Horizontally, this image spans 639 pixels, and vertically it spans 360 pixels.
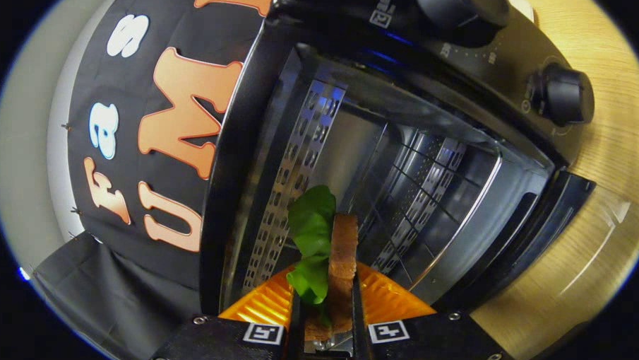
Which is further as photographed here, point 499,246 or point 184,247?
point 184,247

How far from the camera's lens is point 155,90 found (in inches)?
19.46

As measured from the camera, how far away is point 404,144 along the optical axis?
24.6 centimetres

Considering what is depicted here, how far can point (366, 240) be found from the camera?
276mm

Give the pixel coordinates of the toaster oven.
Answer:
[402,47]

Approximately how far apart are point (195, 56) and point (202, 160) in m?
0.325

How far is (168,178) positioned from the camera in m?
0.607

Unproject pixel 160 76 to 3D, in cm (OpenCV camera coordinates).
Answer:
(-45.5, -32.7, 47.7)

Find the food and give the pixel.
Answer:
(335,259)

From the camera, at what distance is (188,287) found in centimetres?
78.3

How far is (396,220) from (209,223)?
0.195 m

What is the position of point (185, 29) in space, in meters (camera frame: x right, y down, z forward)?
(-0.377, -0.467, 0.421)

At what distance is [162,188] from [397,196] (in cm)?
70.1

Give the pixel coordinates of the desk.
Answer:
(599,117)

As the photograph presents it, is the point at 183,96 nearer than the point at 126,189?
Yes

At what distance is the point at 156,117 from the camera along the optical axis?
0.528 metres

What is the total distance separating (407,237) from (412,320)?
0.153 metres

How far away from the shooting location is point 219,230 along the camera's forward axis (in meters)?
0.093

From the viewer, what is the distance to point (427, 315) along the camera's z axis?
6.8cm

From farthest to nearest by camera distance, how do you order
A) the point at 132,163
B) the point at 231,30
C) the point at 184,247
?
the point at 184,247 → the point at 132,163 → the point at 231,30
